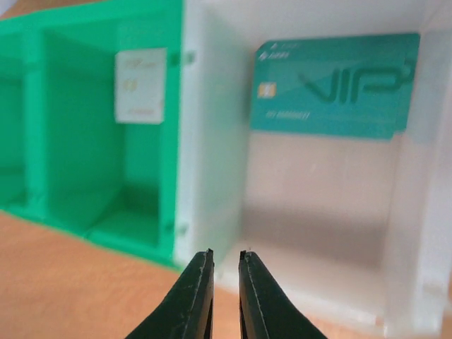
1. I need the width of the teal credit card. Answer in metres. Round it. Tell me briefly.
Somewhere near 0.06 metres.
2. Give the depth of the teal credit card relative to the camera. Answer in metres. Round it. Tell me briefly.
Roughly 0.16 metres.
